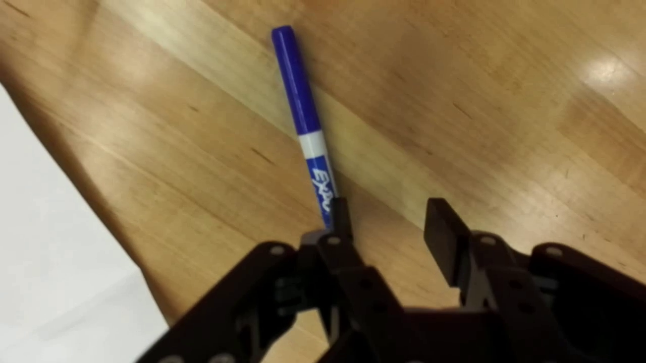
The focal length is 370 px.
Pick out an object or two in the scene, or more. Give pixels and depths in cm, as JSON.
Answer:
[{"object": "pale wooden desk", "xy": [504, 101], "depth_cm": 18.0}, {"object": "thin white paper sheet", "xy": [55, 242], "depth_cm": 16.8}]

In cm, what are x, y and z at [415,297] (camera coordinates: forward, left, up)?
(19.0, -4.7, -6.0)

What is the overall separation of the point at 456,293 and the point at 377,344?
0.135m

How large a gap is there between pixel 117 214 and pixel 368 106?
5.03 inches

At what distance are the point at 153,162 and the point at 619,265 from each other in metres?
0.244

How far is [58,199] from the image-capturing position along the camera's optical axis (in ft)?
0.545

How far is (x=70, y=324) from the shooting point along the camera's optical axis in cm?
17.3

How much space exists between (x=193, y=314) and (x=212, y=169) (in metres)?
0.094

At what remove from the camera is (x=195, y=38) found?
0.541 feet

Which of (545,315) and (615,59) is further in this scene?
(615,59)

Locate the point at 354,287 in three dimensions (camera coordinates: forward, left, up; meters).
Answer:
(0.093, -0.008, -0.027)

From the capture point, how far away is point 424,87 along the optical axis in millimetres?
176

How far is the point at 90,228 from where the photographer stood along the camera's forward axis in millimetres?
169

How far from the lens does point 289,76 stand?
0.160m

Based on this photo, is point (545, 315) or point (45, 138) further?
point (45, 138)

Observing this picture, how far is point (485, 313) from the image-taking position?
3.71 inches

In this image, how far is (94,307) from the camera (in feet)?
0.566

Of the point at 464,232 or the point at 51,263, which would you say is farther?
the point at 51,263
